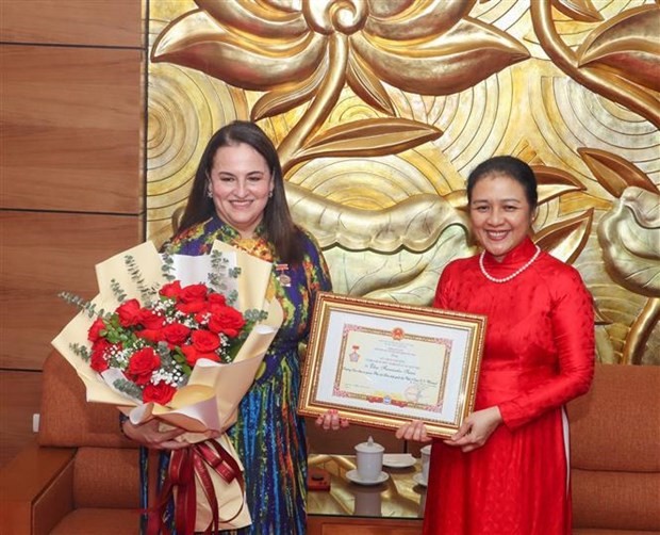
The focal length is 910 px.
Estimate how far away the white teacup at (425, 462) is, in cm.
269.7
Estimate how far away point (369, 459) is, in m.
2.617
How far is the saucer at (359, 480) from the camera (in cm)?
262.7
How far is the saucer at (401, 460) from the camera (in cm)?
279.0
